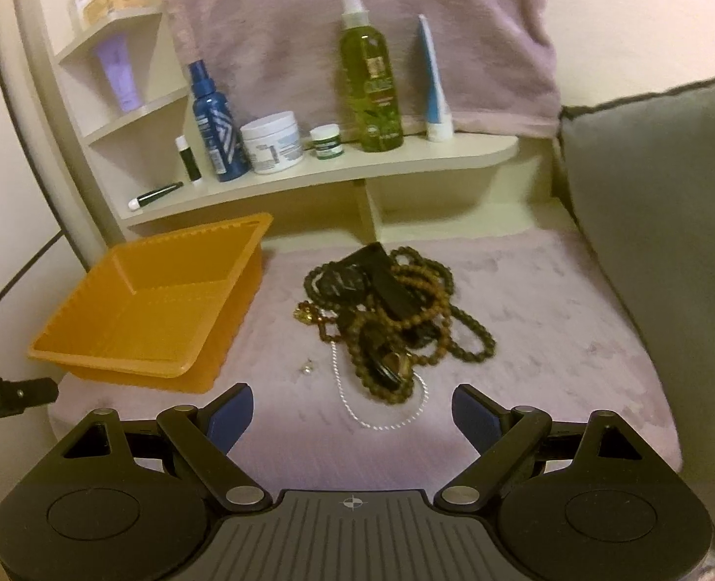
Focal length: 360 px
Now determine: the surface at 570,303 or the surface at 47,298, which is farther from the camera? The surface at 47,298
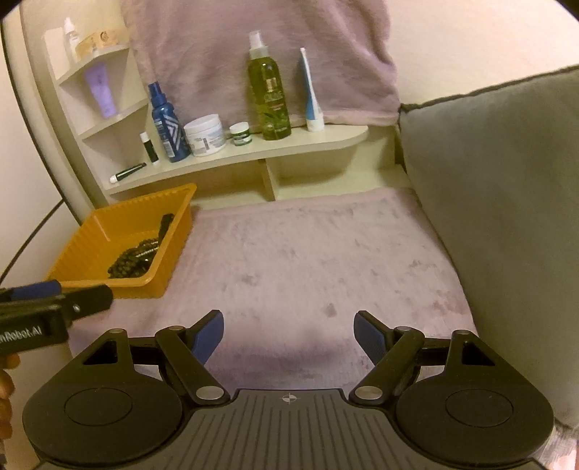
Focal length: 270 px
Now determine: the surface at 393,336 or the surface at 368,242, which is farther from the camera? The surface at 368,242
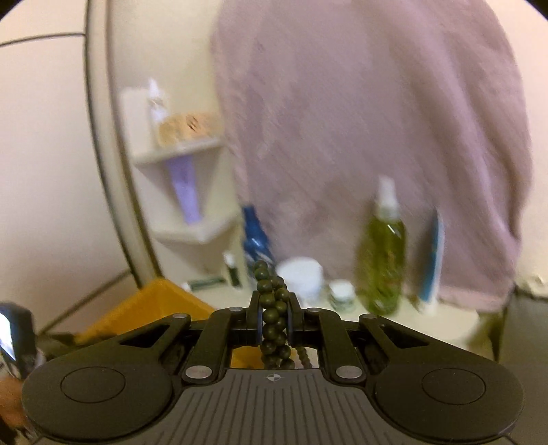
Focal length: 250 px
Now determine: the surface at 176,299 or the surface at 351,65, which is farther from the camera? The surface at 176,299
